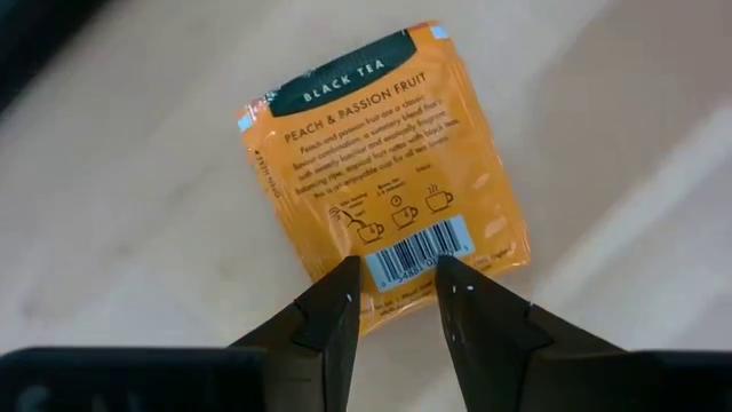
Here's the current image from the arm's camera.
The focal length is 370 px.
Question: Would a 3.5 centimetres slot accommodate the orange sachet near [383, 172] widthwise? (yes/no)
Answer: No

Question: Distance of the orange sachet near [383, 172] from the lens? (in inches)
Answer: 3.3 inches

